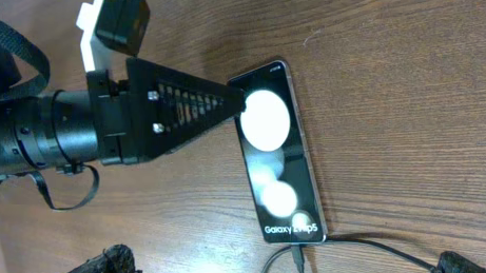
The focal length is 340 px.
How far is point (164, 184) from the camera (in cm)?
42.9
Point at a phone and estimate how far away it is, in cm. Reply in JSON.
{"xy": [283, 182], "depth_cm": 31.7}
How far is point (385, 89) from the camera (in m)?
0.262
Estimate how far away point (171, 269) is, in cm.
45.1
